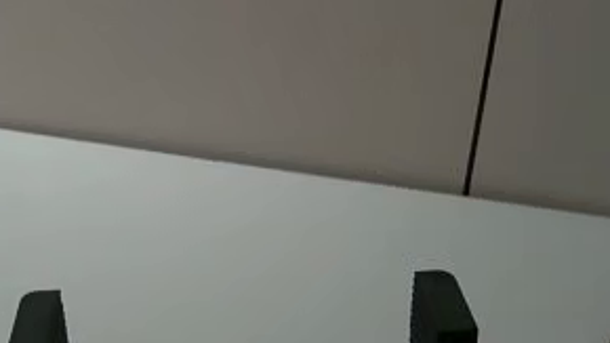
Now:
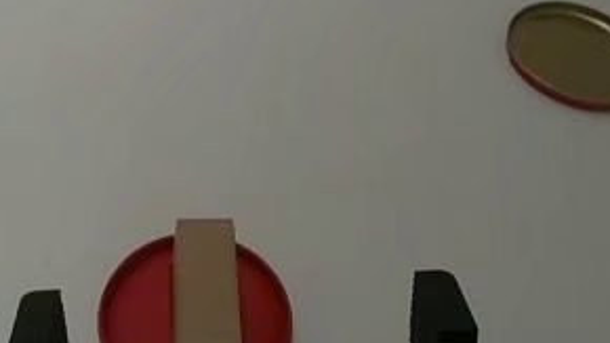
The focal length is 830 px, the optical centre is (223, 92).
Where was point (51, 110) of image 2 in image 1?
out of view
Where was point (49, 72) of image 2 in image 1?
out of view
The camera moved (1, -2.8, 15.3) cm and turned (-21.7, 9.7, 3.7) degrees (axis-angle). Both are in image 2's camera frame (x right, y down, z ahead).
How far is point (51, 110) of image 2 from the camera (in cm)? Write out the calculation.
Match in image 1: out of view, so can't triangulate
Depth by eye: about 33.9 cm
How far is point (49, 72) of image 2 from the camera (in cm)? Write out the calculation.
Match in image 1: out of view, so can't triangulate
Depth by eye: about 35.2 cm
